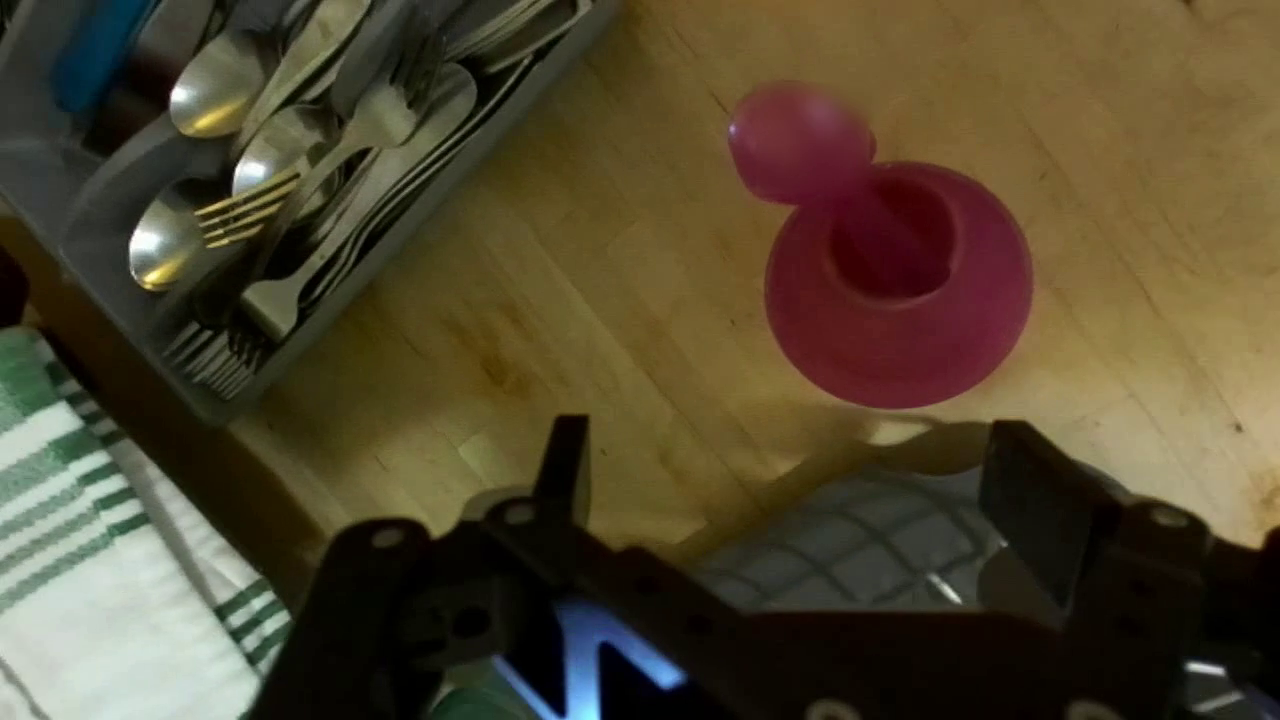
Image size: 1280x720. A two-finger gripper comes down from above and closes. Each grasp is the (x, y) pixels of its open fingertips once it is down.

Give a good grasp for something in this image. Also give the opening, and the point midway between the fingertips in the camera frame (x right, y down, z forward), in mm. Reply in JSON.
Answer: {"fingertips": [[752, 50], [861, 233]], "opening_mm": 57, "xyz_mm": [44, -60, 199]}

